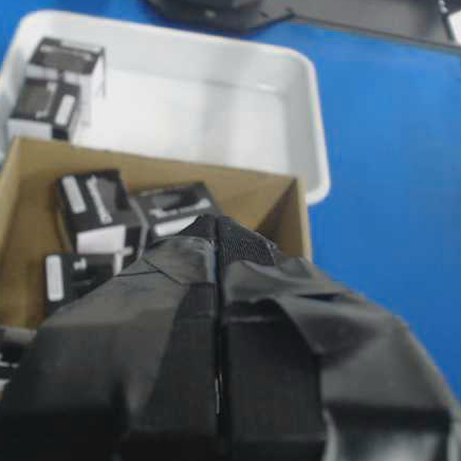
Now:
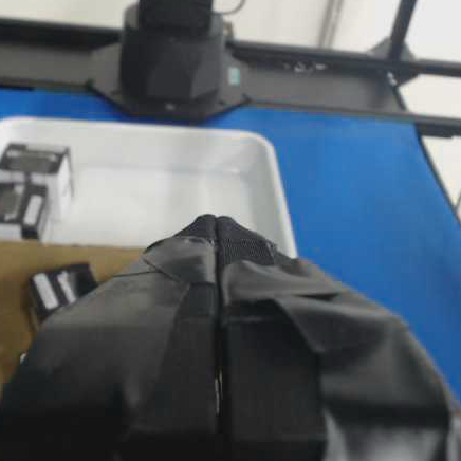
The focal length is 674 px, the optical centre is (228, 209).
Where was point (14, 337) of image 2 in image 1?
[39, 239]
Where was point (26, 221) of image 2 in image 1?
[58, 121]
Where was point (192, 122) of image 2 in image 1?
[232, 32]
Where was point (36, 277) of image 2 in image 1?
[65, 179]
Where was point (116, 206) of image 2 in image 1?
[148, 114]
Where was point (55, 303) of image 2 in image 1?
[82, 208]
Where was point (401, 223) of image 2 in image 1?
[438, 160]
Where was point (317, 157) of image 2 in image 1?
[358, 82]
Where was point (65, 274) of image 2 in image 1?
[94, 179]
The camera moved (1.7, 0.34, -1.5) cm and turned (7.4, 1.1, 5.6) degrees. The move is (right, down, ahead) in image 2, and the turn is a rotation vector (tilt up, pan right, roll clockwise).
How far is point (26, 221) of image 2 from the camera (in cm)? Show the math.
Same point in image 1: (58, 121)
Lens distortion: small
With the camera's turn undone = (58, 121) rotated by (-7.4, -1.1, -5.6) degrees = (42, 226)
Disparity in x = 42 - 26 = 16 px
Pixels from centre = 42 - 228 = -186 px
Depth = (focal length · move right - pixels from centre · move ahead) / disparity = (674 · 1.7 - (-186) · (-1.5)) / 16 = (1145.8 - 279) / 16 = 866.8 / 16 = 54.2 cm
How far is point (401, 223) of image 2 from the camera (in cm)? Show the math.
Same point in image 1: (438, 160)
Lens distortion: small
With the camera's turn undone = (438, 160) rotated by (-7.4, -1.1, -5.6) degrees = (422, 228)
Disparity in x = 422 - 401 = 21 px
Pixels from centre = 422 - 228 = 194 px
Depth = (focal length · move right - pixels from centre · move ahead) / disparity = (674 · 1.7 - 194 · (-1.5)) / 21 = (1145.8 - (-291)) / 21 = 1436.8 / 21 = 68.4 cm
